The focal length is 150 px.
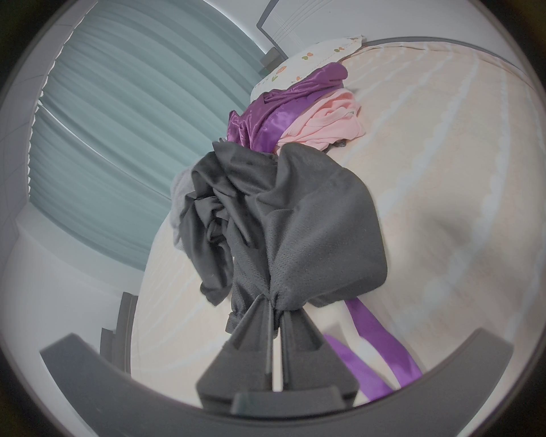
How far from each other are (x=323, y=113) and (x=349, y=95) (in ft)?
0.192

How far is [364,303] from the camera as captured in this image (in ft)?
0.282

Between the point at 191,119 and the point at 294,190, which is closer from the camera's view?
the point at 294,190

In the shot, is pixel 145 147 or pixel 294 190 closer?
pixel 294 190

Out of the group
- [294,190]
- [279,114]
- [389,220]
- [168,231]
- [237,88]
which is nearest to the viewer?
[389,220]

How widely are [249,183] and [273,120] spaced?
0.374 ft

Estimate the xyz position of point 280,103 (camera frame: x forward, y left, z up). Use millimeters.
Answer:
(200, -13, 186)

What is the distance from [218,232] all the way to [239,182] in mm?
88

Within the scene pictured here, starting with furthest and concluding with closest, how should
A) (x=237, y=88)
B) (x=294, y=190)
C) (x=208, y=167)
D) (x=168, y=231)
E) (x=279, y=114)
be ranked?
(x=237, y=88) > (x=168, y=231) > (x=208, y=167) > (x=279, y=114) > (x=294, y=190)

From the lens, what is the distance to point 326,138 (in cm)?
17.2

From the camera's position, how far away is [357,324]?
0.081 metres

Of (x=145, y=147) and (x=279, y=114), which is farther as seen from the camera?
(x=145, y=147)

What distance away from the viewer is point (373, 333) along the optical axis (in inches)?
2.81

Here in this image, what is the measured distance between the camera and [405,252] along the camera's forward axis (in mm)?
84

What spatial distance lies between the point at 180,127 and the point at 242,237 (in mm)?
1452

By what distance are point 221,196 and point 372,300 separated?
0.220 meters

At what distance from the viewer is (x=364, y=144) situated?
149 millimetres

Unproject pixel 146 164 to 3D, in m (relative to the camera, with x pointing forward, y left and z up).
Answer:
(1.112, 1.237, 0.535)

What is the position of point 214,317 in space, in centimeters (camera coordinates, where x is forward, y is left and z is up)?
(18.3, 8.6, -14.4)

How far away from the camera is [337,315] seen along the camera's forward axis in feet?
0.311

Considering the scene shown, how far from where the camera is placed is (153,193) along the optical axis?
1315mm

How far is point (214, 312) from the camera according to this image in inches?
7.38

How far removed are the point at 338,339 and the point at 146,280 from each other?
42.23 inches
